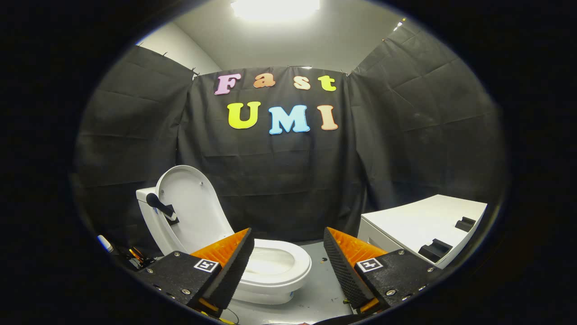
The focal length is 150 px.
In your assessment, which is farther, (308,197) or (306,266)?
(308,197)

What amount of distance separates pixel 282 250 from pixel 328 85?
1705mm

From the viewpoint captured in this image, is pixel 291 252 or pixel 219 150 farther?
pixel 219 150

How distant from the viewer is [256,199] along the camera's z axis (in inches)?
45.62

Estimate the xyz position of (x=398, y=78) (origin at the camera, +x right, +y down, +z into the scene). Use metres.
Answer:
(0.782, -0.764, 0.657)

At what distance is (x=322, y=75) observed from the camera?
1368 millimetres

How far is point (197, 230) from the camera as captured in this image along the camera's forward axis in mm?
444

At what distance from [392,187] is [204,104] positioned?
1.842 m

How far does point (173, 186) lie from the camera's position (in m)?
0.393

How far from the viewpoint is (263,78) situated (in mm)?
1318

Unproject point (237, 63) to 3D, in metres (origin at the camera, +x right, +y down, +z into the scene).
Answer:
(-1.019, -2.223, 1.906)

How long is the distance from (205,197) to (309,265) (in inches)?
21.07

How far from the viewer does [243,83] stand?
4.232 ft

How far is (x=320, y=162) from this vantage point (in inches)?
48.62

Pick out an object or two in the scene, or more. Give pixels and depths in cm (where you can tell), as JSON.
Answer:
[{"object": "white cabinet", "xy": [419, 225]}, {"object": "white toilet", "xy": [252, 266]}, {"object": "black handle", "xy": [160, 206]}, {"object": "seat ring", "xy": [279, 264]}, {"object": "toilet lid", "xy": [191, 212], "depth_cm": 45.6}]

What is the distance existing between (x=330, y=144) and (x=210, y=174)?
1.087 m

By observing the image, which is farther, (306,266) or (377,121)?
(377,121)

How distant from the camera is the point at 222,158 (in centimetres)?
115.6
